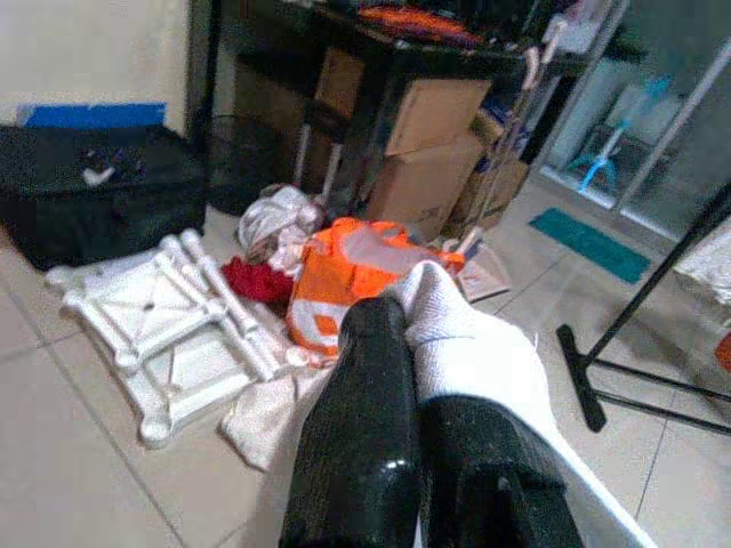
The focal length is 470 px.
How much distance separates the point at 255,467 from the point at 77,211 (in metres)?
0.686

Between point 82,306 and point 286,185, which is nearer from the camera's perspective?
point 82,306

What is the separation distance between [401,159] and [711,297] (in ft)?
2.881

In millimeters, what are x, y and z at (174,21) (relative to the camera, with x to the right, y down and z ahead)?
(-566, -725, 1311)

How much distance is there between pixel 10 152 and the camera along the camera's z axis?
3.437 ft

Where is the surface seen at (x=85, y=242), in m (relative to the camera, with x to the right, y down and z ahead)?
(-0.665, -0.072, 1.062)

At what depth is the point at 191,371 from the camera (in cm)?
98.4

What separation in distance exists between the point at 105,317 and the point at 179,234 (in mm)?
332

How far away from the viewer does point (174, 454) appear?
85.5 cm

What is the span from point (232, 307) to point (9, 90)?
0.766 meters

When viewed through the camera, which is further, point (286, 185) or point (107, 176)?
point (286, 185)

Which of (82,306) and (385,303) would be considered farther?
(82,306)

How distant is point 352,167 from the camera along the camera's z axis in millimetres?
1140

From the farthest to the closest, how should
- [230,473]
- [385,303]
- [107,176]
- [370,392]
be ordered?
[107,176], [230,473], [385,303], [370,392]

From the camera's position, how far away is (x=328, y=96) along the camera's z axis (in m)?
1.205

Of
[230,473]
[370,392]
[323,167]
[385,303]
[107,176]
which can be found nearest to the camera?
[370,392]

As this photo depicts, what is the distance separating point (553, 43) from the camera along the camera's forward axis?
4.085 feet

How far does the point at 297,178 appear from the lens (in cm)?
137.6

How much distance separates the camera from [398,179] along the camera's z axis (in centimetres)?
126.5

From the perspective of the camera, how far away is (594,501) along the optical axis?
7.2 cm

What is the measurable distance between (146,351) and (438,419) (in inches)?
39.49

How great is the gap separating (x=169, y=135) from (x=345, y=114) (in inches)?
21.33

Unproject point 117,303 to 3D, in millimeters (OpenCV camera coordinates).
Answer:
(-562, 65, 1012)
